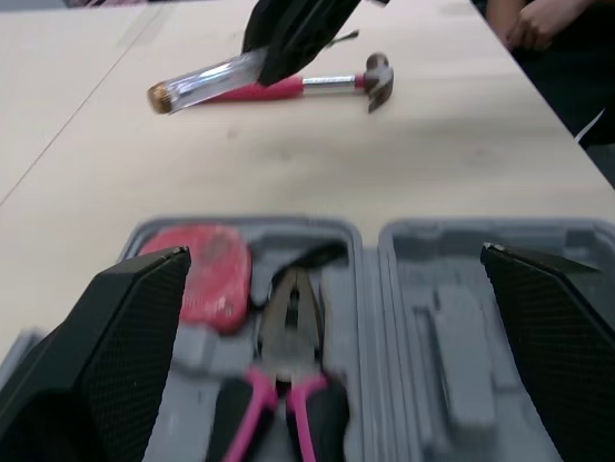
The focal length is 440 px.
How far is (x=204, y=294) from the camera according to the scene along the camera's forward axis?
20.5 cm

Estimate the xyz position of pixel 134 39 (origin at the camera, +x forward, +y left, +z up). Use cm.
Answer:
(51.8, 21.1, 23.3)

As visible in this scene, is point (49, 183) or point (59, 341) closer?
point (59, 341)

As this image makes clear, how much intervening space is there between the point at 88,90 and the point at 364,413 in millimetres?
413

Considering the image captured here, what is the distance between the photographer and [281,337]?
0.620ft

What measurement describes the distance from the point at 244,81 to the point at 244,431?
16.2 centimetres

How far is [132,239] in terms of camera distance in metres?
0.233

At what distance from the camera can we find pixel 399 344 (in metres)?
0.181

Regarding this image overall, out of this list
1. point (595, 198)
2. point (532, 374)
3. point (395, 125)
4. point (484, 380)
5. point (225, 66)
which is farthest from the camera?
point (395, 125)

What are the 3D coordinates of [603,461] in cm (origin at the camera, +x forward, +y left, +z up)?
(6.4, -4.4, -3.4)

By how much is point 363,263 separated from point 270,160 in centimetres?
13.1

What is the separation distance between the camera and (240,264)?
217mm

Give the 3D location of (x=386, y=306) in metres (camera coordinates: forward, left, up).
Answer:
(0.193, -0.035, -0.033)

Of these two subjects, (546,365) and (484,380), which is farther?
(484,380)

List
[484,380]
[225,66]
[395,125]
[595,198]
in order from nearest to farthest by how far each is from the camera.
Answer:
[484,380]
[225,66]
[595,198]
[395,125]

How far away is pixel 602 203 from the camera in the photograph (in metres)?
0.270

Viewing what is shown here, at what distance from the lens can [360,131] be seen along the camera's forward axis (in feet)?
1.110

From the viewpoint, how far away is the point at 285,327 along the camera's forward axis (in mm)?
193

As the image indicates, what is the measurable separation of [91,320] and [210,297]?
0.461ft

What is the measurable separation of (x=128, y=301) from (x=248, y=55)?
6.67 inches

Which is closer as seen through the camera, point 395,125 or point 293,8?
point 293,8

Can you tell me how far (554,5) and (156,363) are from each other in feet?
3.036

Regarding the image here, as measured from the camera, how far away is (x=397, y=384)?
0.168m
